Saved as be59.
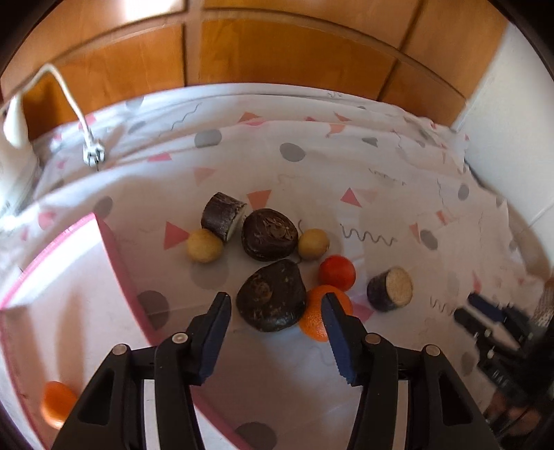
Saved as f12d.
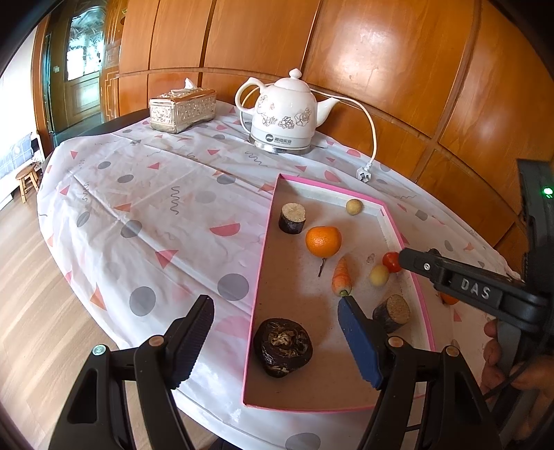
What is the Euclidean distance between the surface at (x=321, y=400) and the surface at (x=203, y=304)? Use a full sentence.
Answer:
Between the surface at (x=321, y=400) and the surface at (x=203, y=304), the distance is 13.2 centimeters.
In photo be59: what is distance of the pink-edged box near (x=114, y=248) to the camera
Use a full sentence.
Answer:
In camera coordinates, the pink-edged box near (x=114, y=248) has a depth of 13.4 centimeters.
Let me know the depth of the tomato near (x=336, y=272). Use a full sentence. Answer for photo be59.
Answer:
The tomato near (x=336, y=272) has a depth from the camera of 15.4 centimeters.
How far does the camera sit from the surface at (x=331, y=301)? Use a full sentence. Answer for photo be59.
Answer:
The surface at (x=331, y=301) sits 9.9 centimeters from the camera.
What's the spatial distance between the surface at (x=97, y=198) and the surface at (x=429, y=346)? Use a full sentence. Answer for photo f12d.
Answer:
The 3D distance between the surface at (x=97, y=198) and the surface at (x=429, y=346) comes to 48.8 centimeters.
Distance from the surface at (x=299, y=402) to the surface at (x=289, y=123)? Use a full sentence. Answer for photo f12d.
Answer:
Between the surface at (x=289, y=123) and the surface at (x=299, y=402), the distance is 45.4 centimeters.
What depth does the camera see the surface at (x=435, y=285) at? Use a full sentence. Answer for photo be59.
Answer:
The estimated depth of the surface at (x=435, y=285) from the camera is 18.8 centimeters.
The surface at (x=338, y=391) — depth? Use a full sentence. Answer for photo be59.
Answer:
The z-distance from the camera to the surface at (x=338, y=391) is 12.6 centimeters.
